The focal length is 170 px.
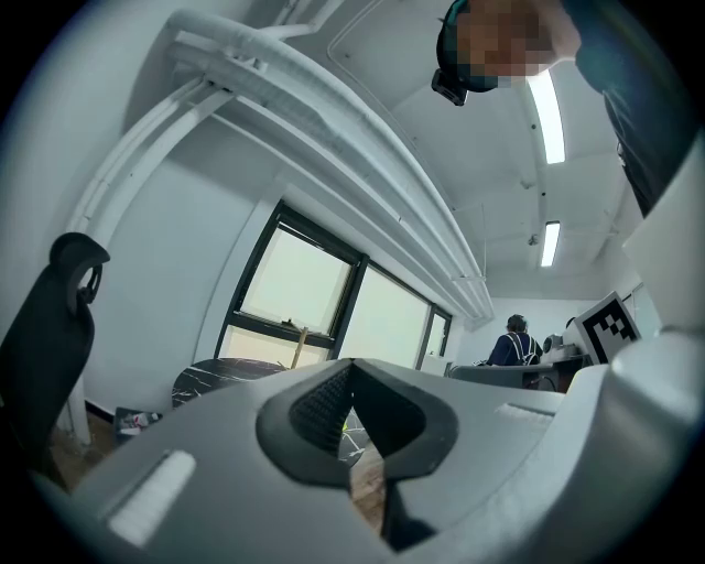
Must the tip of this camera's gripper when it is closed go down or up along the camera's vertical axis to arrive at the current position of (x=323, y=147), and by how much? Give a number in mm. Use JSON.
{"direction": "up", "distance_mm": 785}

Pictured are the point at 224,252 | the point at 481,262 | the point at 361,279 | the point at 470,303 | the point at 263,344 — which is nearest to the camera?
the point at 224,252

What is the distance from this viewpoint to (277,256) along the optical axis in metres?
1.217

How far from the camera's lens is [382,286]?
1909 millimetres

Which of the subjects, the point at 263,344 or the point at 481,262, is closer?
the point at 263,344

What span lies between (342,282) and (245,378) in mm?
1118

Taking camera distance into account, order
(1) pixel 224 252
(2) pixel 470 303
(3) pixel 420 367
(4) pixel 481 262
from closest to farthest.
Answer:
(1) pixel 224 252
(3) pixel 420 367
(2) pixel 470 303
(4) pixel 481 262

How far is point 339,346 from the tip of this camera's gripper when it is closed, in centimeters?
143.0

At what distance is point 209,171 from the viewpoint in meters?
0.636

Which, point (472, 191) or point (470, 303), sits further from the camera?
point (470, 303)

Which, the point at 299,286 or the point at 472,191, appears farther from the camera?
the point at 472,191

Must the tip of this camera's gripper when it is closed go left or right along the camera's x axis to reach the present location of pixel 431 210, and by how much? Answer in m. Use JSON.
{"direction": "right", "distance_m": 0.563}

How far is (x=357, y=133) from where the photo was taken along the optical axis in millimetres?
716

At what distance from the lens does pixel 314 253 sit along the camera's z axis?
140.7 cm

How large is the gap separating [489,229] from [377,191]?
2.769 m

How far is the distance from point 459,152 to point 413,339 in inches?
103.95

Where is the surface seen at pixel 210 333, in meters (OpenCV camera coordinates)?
(-0.691, 0.274, 0.656)

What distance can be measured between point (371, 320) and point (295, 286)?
36.16 inches

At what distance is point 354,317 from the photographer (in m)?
1.641

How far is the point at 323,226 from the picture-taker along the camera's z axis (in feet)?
4.434

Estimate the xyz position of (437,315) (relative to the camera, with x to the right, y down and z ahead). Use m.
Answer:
(1.560, 0.683, 2.772)

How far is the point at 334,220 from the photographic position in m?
1.209

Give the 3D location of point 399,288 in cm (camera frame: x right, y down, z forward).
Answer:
(62.2, 13.3, 211.0)

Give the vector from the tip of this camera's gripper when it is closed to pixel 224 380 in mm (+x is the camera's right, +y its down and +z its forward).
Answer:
(-543, 381, 425)

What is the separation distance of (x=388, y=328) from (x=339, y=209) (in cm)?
149.4

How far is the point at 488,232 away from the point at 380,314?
264.5 cm

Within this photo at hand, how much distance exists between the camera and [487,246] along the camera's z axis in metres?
2.889
